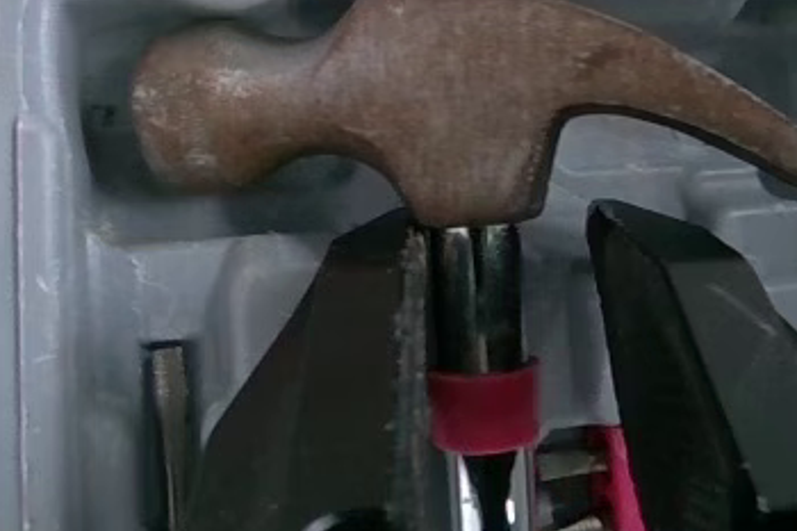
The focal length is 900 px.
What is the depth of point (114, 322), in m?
0.094
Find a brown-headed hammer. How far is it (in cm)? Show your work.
Pixel: (472, 90)
Opposite edges: (130, 105), (770, 105)
Span in the image = 770 − 130 = 640 px
Real span ≈ 6.6 cm
Depth = focal length × real span / span in the image = 900 × 6.6 / 640 = 9.3 cm
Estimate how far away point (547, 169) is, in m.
0.092
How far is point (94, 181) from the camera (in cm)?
9.8
